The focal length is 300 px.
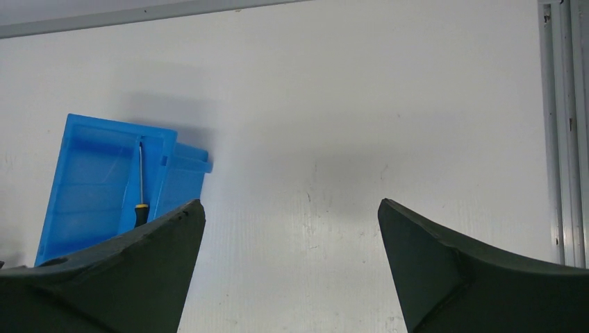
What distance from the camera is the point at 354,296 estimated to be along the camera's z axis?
1.283 ft

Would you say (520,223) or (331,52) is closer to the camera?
(520,223)

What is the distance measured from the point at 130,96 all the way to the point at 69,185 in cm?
17.7

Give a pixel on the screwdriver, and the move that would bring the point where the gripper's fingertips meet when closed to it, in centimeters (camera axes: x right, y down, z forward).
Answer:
(141, 180), offset (-23.7, 0.0, 31.3)

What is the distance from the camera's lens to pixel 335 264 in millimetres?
399

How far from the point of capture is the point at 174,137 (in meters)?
0.341

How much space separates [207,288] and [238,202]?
0.433 feet

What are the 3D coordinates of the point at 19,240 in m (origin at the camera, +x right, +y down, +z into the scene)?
(-0.468, 0.121, 0.505)

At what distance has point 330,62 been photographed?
421 mm

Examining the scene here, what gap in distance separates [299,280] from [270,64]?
12.18 inches

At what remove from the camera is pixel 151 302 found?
0.309 ft

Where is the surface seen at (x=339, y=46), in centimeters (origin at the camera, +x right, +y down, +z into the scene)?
(6.2, -17.3, 42.1)

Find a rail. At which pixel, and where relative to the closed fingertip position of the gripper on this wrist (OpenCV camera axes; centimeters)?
(559,125), offset (32.9, -7.2, 21.9)

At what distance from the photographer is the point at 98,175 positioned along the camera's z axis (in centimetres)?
41.5

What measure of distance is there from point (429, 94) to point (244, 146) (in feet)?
0.859

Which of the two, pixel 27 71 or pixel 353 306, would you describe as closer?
pixel 353 306

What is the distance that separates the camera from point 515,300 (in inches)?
2.32

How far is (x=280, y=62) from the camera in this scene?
17.19 inches

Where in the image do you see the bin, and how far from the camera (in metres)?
(87, 183), 0.402 metres

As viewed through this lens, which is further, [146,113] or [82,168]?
[146,113]
